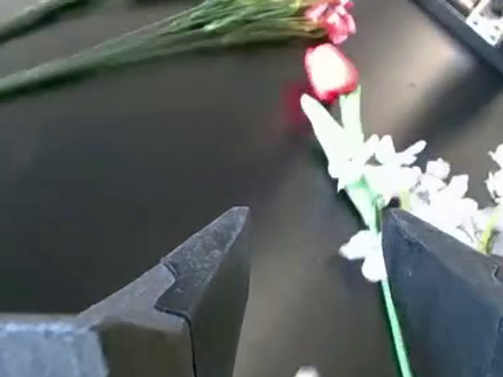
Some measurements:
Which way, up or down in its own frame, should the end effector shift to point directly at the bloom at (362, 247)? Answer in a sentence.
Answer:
In the tool frame, pointing straight at the bloom at (362, 247) requires the gripper to move down.
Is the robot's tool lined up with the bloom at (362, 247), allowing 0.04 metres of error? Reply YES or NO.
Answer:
NO
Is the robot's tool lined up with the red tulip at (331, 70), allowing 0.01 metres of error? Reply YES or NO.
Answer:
NO
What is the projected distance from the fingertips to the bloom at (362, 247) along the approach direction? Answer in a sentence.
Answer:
The approach-axis offset between the TCP and the bloom at (362, 247) is 14 centimetres.
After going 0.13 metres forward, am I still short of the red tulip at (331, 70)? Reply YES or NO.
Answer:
YES
